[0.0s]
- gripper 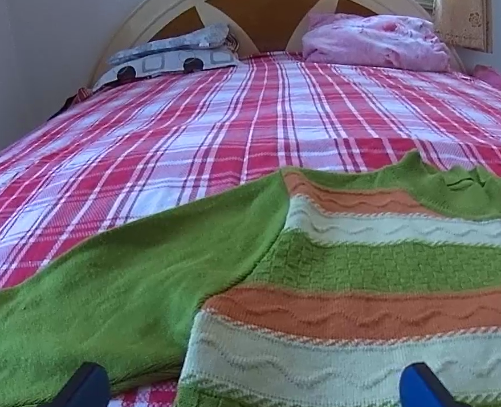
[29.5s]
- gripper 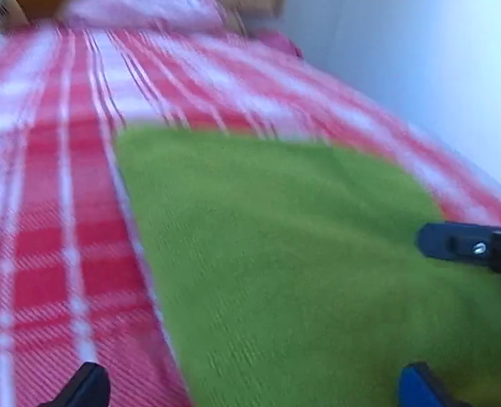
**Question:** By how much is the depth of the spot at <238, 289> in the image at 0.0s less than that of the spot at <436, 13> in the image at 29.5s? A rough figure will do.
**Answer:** 109 cm

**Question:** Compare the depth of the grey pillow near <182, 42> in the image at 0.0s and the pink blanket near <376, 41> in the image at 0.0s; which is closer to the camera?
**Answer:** the pink blanket

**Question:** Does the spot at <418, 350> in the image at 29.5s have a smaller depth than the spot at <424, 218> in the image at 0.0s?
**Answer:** yes

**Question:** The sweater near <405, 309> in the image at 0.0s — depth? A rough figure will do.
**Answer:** 17 cm

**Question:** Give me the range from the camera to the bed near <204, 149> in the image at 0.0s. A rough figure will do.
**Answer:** 42 cm

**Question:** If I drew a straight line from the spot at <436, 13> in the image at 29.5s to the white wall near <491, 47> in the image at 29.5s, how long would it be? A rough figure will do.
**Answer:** 33 cm

